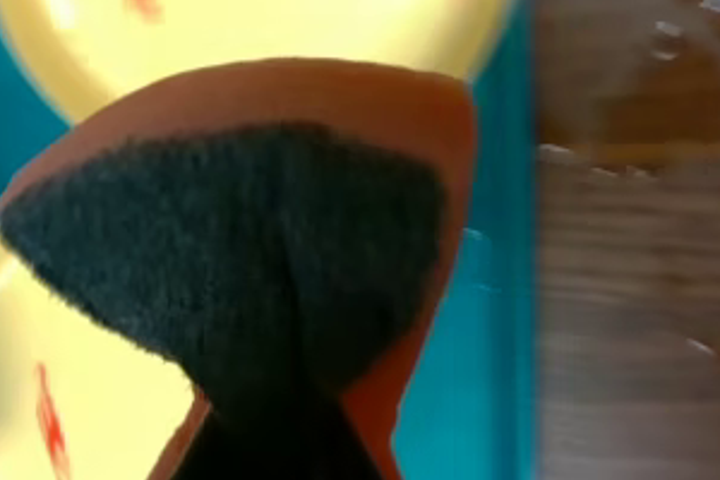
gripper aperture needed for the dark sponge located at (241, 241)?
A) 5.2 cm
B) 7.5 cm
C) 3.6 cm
C) 3.6 cm
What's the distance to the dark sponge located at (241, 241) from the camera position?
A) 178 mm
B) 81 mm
B) 81 mm
